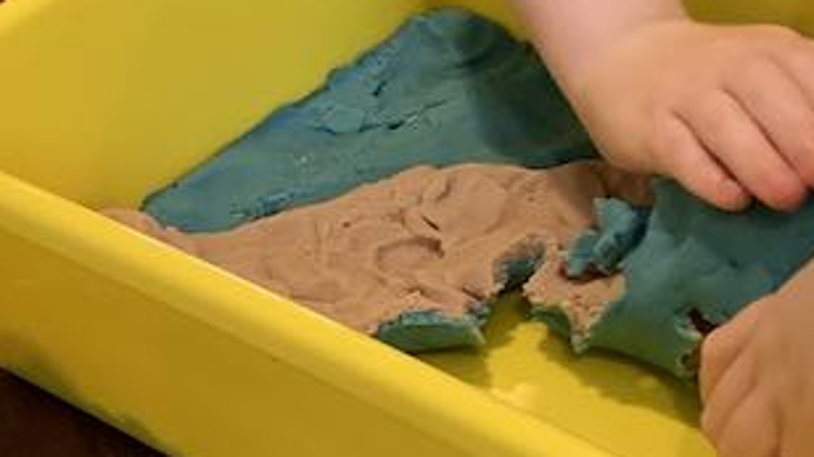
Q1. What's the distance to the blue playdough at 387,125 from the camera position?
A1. It's 110.1 cm away.

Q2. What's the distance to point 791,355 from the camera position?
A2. It's 86.0 cm away.

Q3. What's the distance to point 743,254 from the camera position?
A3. It's 94.7 cm away.

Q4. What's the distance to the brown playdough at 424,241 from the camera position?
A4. It's 102.5 cm away.

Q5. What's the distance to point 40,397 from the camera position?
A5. It's 100.1 cm away.

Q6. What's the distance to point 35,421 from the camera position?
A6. It's 99.2 cm away.

